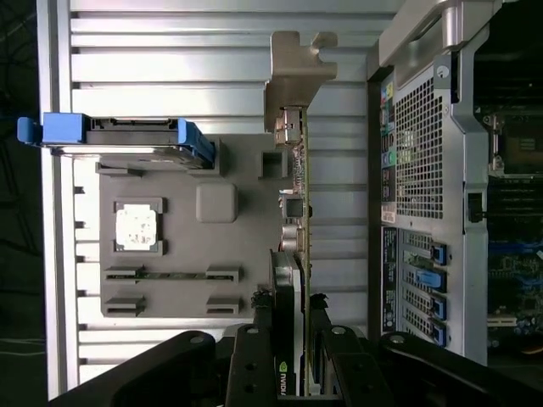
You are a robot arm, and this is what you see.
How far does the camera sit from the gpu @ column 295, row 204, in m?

Roughly 0.15 m.

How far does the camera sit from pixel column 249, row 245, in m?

Roughly 0.38 m.

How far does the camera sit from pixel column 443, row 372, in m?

Roughly 0.09 m.

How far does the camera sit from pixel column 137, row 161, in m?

Roughly 0.28 m.

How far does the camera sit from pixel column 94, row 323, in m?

Roughly 0.39 m.

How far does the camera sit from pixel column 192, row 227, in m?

Roughly 0.38 m.

